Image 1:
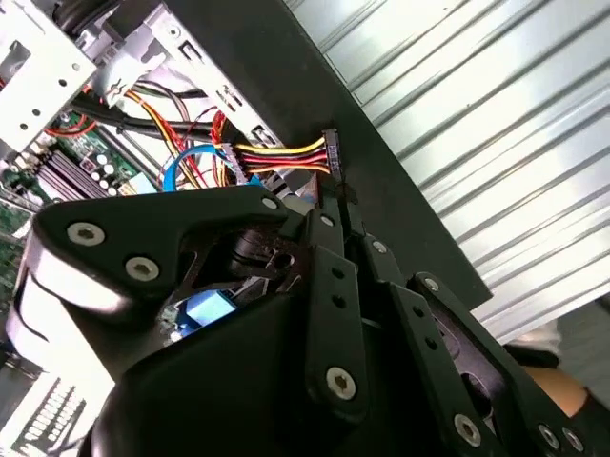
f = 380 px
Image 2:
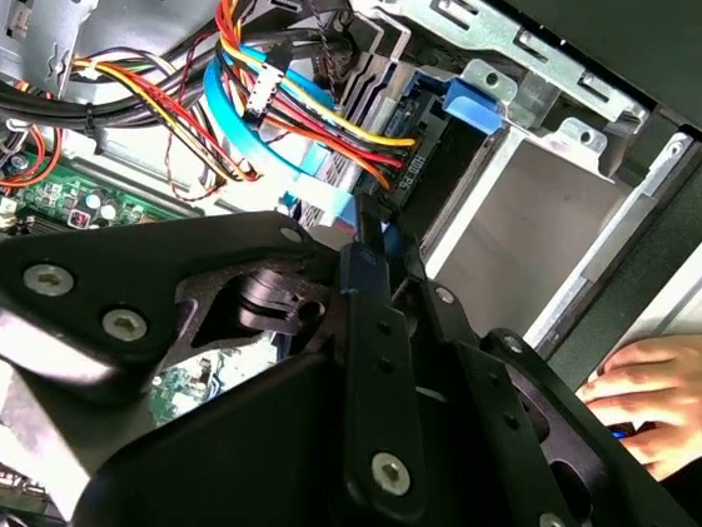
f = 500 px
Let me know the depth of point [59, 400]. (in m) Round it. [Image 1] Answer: 0.40 meters.
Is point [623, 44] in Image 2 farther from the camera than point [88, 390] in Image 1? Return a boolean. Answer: True
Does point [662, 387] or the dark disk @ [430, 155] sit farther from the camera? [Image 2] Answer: Point [662, 387].
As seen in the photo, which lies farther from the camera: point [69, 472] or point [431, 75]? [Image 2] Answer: Point [431, 75].
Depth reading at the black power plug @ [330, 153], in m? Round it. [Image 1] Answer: 0.16 meters.
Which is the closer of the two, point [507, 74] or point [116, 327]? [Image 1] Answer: Point [116, 327].
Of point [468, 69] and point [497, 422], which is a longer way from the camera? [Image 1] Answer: Point [468, 69].
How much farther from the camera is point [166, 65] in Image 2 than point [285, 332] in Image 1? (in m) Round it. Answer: 0.17 meters.
